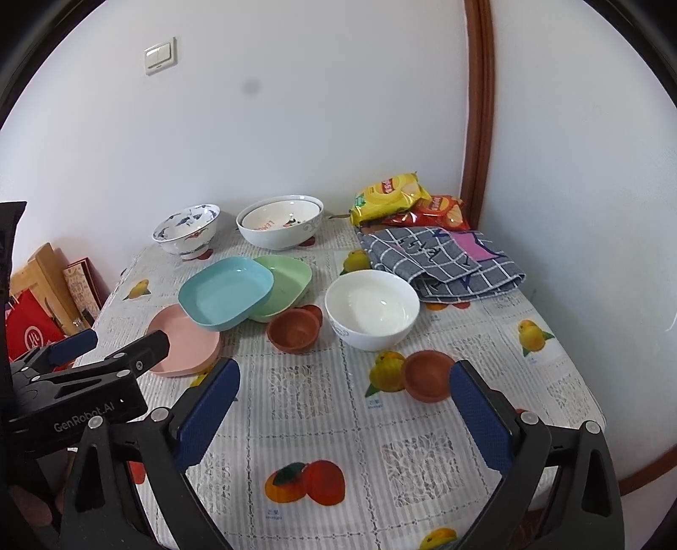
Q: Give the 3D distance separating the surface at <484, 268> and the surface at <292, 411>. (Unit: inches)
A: 15.6
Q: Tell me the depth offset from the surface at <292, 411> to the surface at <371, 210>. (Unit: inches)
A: 11.2
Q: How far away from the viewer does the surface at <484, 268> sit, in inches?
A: 16.9
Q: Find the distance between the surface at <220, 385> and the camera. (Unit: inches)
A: 3.5
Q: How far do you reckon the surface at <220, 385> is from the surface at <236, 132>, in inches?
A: 24.8
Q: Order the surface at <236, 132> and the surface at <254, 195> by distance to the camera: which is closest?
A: surface at <236, 132>
